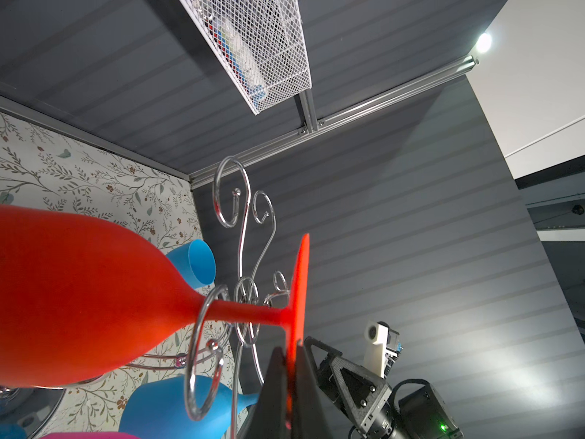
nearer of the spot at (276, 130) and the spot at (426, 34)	the spot at (426, 34)
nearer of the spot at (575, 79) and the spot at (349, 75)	the spot at (349, 75)
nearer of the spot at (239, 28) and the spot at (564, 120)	the spot at (239, 28)
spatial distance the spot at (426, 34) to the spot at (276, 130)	43.8 cm
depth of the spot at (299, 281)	10.5 cm
